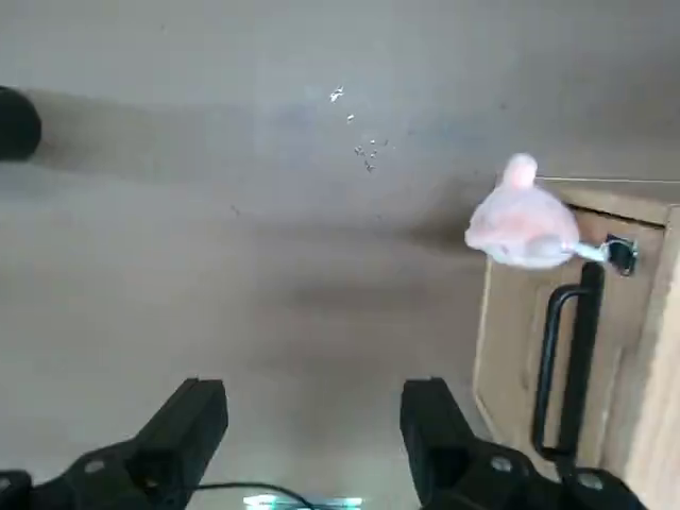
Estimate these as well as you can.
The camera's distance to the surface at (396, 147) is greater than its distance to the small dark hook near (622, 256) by 252mm.
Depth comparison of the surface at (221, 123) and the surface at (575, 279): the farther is the surface at (221, 123).
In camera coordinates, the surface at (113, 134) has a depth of 545mm.
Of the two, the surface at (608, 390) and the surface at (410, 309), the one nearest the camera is the surface at (608, 390).
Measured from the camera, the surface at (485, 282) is 601mm away.
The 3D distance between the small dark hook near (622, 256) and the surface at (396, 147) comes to 322mm.
